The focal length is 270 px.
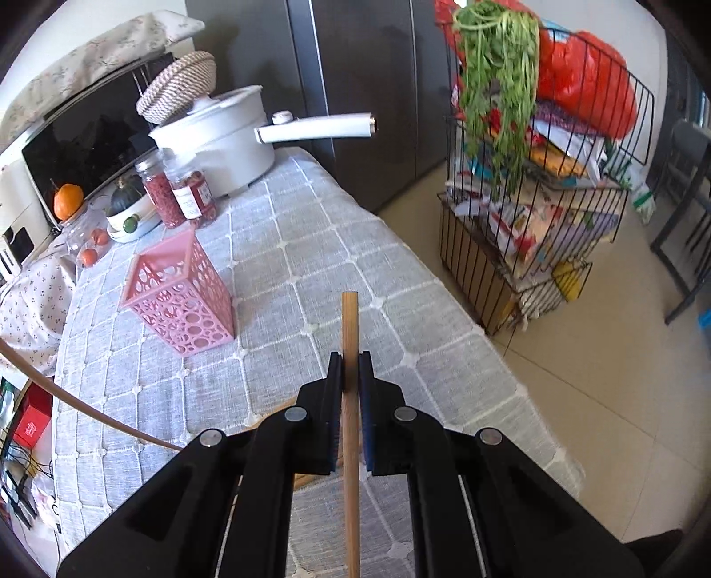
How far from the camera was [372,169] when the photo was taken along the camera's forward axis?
73.4 cm

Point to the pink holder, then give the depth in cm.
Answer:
(177, 294), 19.7 cm

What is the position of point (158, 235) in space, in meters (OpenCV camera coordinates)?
(-0.370, -0.113, 0.426)

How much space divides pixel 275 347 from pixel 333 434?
0.192 meters

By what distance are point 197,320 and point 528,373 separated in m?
0.639

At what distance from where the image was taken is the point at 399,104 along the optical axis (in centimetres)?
67.1

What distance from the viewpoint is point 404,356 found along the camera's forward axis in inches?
9.06

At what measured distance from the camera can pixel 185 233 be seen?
0.752 feet

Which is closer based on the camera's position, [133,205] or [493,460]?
[493,460]

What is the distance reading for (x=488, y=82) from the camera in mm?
214

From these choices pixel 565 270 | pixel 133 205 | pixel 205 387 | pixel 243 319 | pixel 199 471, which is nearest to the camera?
pixel 199 471

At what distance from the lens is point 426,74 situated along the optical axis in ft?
2.254

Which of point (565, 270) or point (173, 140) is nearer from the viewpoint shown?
point (173, 140)

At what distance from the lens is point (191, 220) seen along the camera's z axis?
0.402 m

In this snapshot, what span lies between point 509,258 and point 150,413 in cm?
54.3

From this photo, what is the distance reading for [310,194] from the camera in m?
0.424

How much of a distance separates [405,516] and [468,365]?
0.135m

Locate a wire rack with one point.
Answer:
(533, 177)

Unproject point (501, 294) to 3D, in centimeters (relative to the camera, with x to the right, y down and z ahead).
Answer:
(27.1, 0.1, 43.7)
